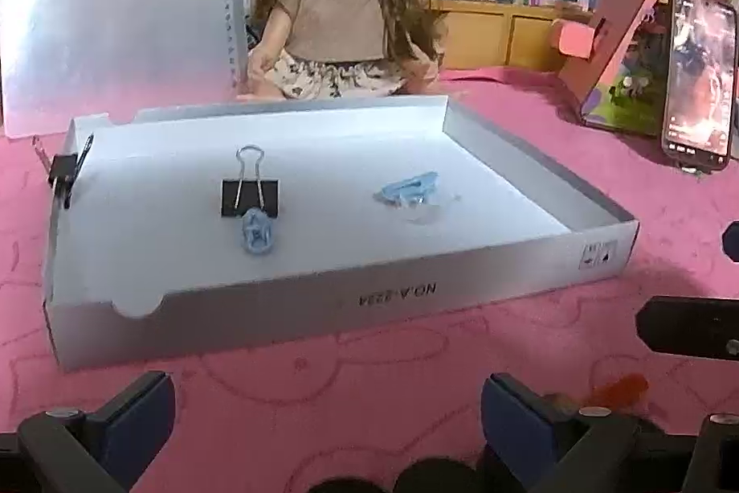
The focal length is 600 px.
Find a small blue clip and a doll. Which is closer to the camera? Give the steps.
Small blue clip: pixel (413, 191), depth: about 36.9 cm
Doll: pixel (345, 21), depth: about 53.2 cm
Depths: 36.9 < 53.2
Answer: small blue clip
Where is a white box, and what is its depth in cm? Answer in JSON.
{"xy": [144, 264], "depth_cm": 29.3}
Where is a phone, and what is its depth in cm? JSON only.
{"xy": [698, 90], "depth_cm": 47.0}
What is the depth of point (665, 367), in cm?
25.2
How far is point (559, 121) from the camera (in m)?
0.568
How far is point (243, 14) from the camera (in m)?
0.518
